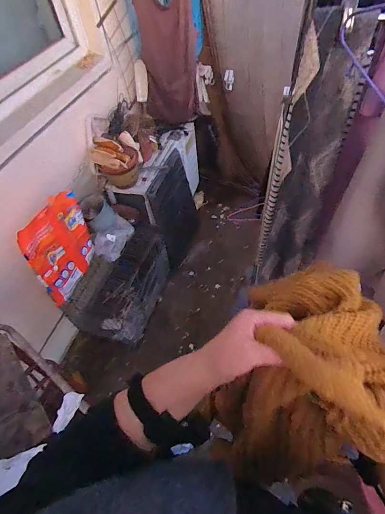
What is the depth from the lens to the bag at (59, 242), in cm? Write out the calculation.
Edges: (69, 191), (57, 306)
Real span parallel to the image plane: about 47.4 cm
Span in pixels = sqrt((69 - 57)^2 + (306 - 191)^2) = 116 px
Focal length: about 310 px
Depth = focal length * real span / span in pixels = 310 * 47.4 / 116 = 126.7 cm
